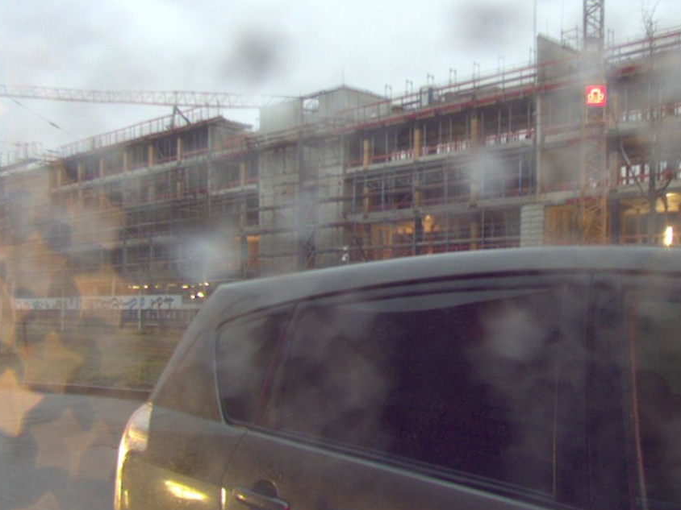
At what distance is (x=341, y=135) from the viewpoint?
2596 inches

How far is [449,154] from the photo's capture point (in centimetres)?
5823

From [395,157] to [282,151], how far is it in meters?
13.5

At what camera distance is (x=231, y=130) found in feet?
268

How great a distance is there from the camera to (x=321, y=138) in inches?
2615

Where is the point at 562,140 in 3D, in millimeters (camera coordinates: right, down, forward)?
(14507, -7199, 51468)

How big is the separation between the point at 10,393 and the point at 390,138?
5437cm

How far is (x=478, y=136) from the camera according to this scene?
56.9 metres

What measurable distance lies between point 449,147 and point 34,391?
47858mm

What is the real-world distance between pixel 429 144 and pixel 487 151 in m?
6.51

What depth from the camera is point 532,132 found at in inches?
2099

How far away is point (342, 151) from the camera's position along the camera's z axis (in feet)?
219

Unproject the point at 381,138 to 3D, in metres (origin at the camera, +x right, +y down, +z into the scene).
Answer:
(3.43, -9.12, 65.08)

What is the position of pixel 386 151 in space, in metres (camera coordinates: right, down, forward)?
(4.21, -8.75, 70.05)

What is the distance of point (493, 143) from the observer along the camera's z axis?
5576 centimetres

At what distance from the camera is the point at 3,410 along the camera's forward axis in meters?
11.1

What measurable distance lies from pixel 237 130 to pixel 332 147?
17016 mm
